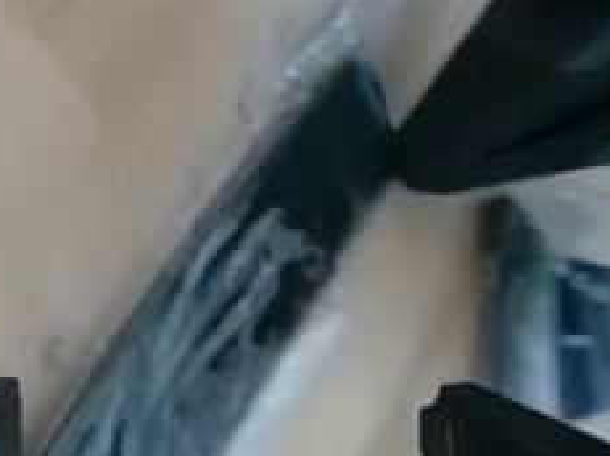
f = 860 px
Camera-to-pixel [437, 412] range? Around 0.107 m
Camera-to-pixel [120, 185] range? Around 0.124 m
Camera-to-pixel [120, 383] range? Around 0.118 m
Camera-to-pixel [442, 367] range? Around 0.198 m
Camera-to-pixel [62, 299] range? Around 0.113 m
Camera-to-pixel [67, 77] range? Around 0.118 m
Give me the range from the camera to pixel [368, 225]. Around 0.180 m
